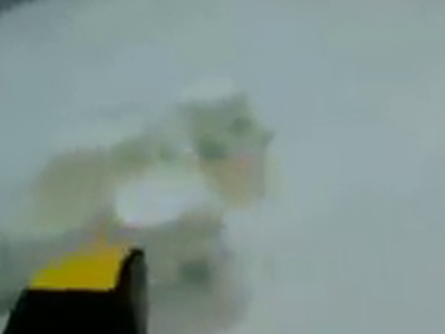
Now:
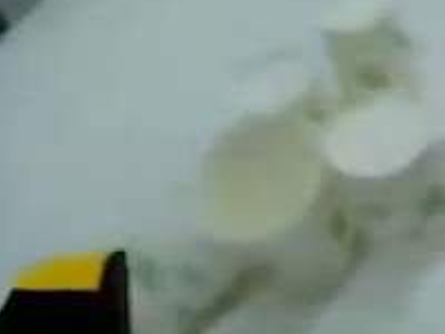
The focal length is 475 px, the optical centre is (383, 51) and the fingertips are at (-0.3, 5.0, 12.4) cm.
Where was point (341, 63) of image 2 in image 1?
[193, 130]
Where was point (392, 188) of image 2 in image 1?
[143, 239]
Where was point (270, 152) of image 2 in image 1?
[80, 180]
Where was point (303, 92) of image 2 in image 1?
[128, 141]
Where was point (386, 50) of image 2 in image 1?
[226, 128]
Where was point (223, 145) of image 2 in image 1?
[53, 165]
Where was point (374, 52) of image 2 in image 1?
[215, 127]
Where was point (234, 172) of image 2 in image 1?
[49, 186]
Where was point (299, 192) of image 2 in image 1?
[73, 218]
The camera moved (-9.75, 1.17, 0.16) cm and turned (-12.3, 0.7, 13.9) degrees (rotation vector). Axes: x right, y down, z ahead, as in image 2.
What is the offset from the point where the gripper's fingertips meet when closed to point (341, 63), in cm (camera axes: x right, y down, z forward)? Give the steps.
Match in image 1: (193, 130)
Lens distortion: too large to triangulate
Estimated depth: about 29.1 cm
Right of the camera = (x - centre x) * depth / focal length = (341 - 383) * 29.1 / 475 = -2.6 cm
Down from the camera = (y - centre y) * depth / focal length = (63 - 51) * 29.1 / 475 = 0.7 cm
From the fingertips = (right, down, depth) - fingertips = (-2.6, 0.7, 29.1) - (-0.3, 5.0, 12.4) = (-2.3, -4.3, 16.7) cm
Would the fingertips close on that exact spot? no
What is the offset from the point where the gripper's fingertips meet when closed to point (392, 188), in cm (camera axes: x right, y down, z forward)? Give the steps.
Match in image 1: (143, 239)
Lens distortion: too large to triangulate
Estimated depth: about 19.9 cm
Right of the camera: about 0.4 cm
Down from the camera: about 5.9 cm
From the fingertips = (right, down, depth) - fingertips = (0.4, 5.9, 19.9) - (-0.3, 5.0, 12.4) = (0.7, 0.9, 7.5) cm
Would the fingertips close on that exact spot? no
